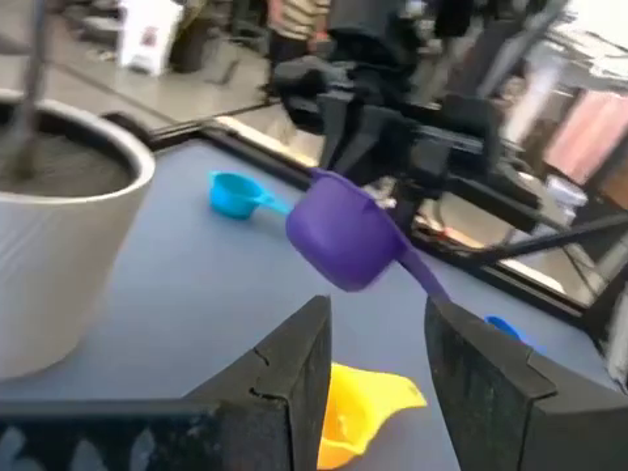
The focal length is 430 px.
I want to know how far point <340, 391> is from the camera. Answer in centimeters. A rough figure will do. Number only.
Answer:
31
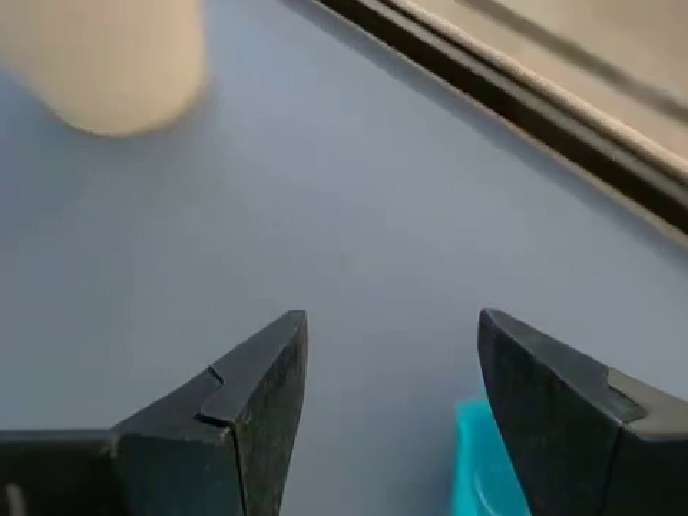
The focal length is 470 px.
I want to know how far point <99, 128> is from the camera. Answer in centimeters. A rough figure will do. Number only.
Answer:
26
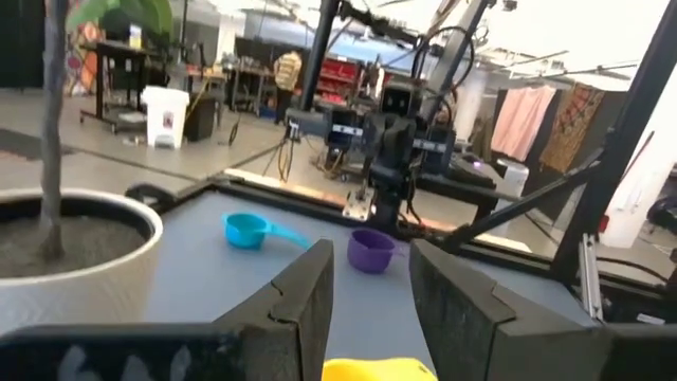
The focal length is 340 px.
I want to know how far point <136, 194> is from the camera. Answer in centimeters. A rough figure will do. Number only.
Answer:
56
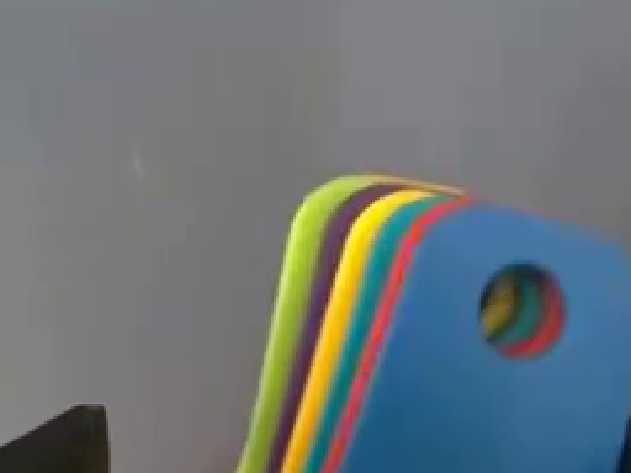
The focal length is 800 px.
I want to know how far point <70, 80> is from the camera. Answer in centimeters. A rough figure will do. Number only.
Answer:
14
